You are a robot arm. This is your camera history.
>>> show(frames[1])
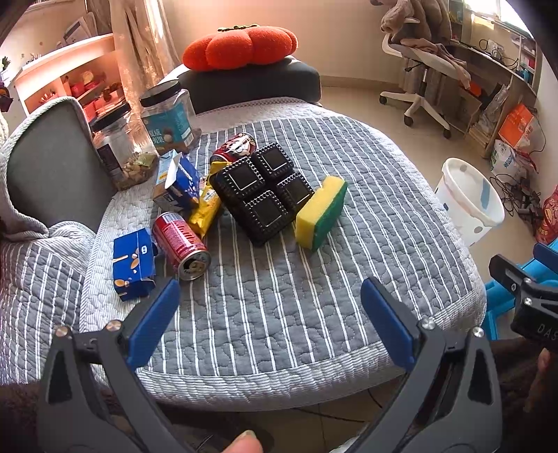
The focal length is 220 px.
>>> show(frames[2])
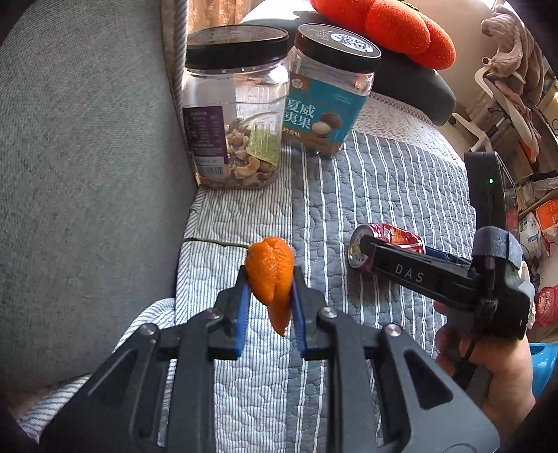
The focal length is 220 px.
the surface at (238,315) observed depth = 0.078 metres.
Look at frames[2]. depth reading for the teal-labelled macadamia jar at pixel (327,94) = 0.186 metres.
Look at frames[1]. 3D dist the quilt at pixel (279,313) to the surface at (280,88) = 0.597 metres.
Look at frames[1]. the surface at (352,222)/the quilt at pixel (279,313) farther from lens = The surface at (352,222).
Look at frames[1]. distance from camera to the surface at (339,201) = 0.265 metres.
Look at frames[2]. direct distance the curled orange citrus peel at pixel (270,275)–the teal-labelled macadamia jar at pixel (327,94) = 0.187 metres.
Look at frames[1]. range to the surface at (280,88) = 0.555 metres.
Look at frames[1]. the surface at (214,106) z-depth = 0.563 metres.
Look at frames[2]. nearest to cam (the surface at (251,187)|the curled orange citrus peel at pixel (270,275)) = The curled orange citrus peel at pixel (270,275).
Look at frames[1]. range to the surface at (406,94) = 1.091 metres.
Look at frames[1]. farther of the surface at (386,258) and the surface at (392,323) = The surface at (386,258).
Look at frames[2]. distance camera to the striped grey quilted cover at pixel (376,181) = 0.274 metres.
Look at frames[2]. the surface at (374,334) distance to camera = 0.067 metres.
